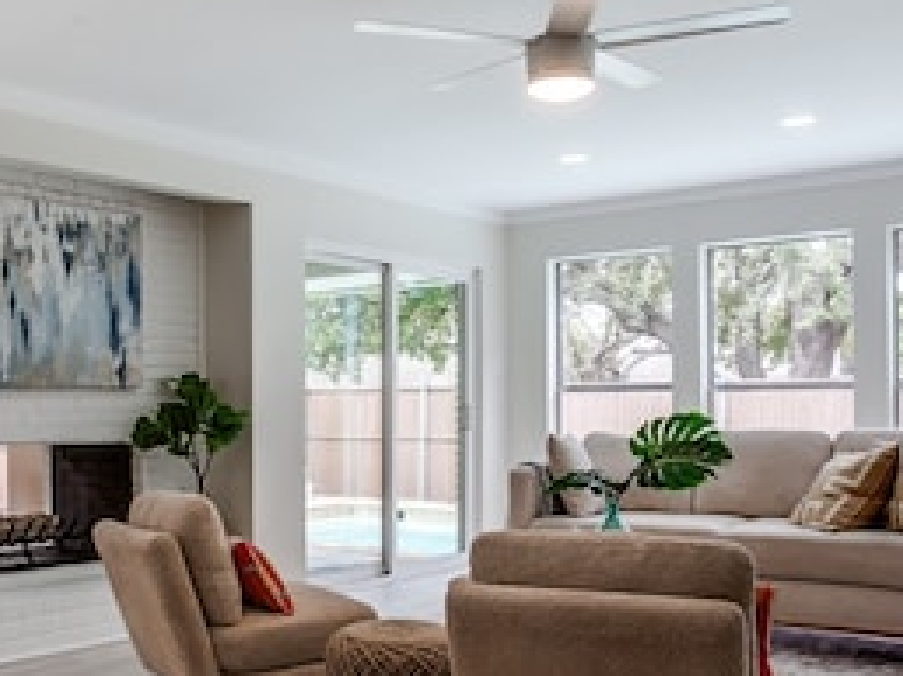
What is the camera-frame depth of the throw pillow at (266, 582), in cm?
364.1
